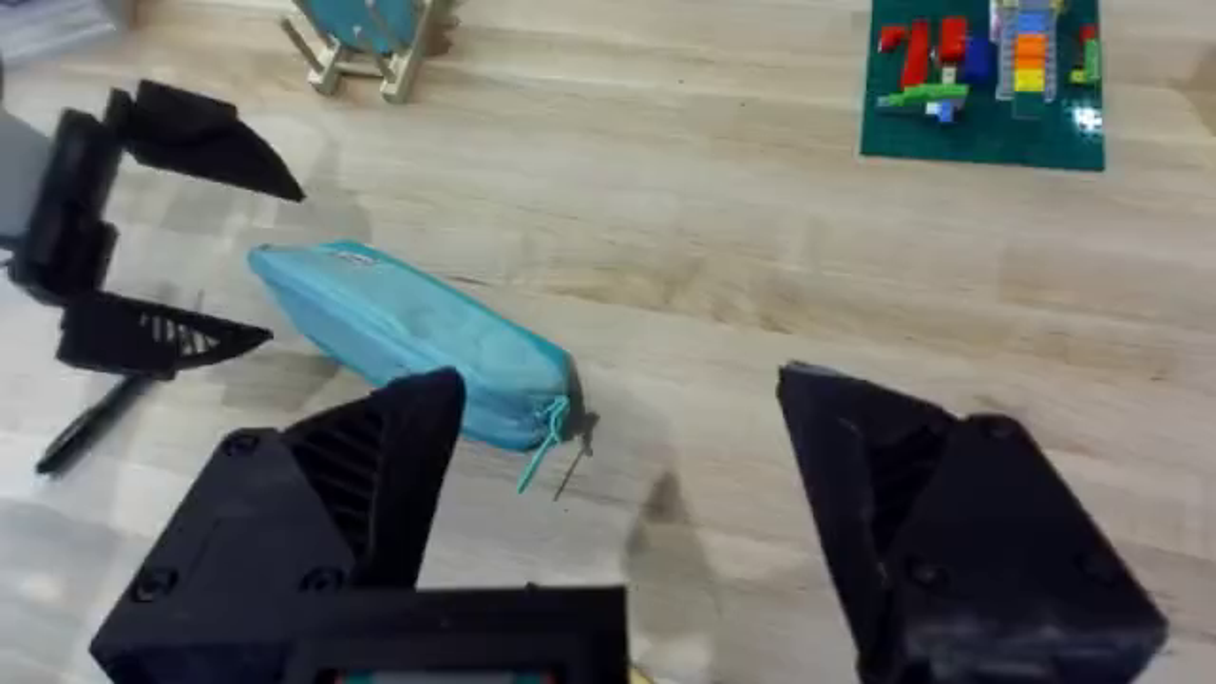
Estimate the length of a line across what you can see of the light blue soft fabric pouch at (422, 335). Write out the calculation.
Physical size ≈ 21.2 cm
Endpoints: (298, 247), (560, 434)
Apparent size = √((560 − 298)² + (434 − 247)²) = 322 px
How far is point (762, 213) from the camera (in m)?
0.497
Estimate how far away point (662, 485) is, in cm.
44.6
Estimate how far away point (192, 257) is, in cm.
56.0
